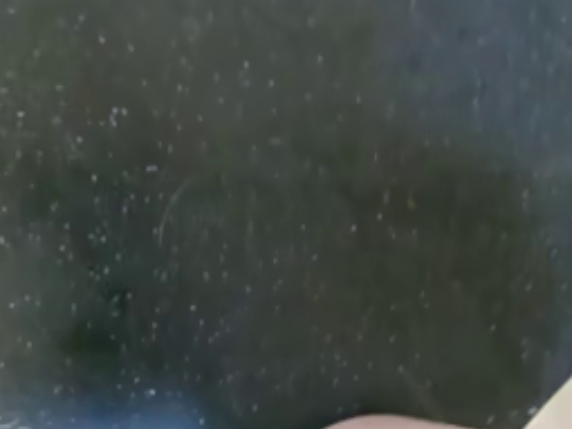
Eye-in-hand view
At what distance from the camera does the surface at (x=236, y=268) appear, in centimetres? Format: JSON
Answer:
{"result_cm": 15.7}
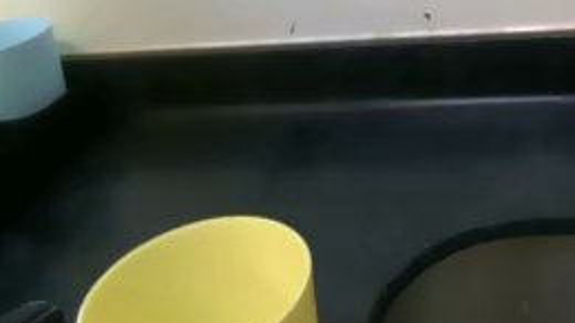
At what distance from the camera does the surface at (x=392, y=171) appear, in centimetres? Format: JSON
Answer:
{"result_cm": 42.7}
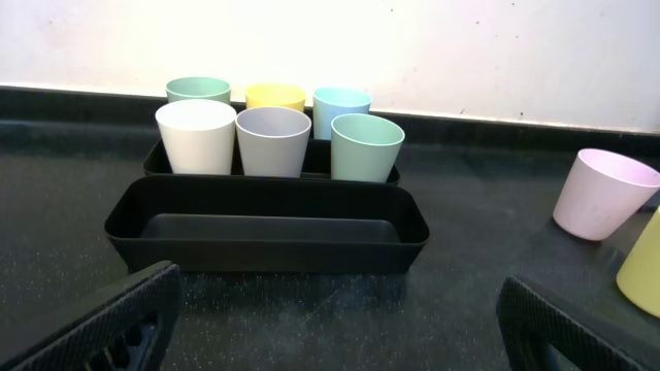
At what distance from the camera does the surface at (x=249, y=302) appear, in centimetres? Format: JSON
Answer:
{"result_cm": 26.4}
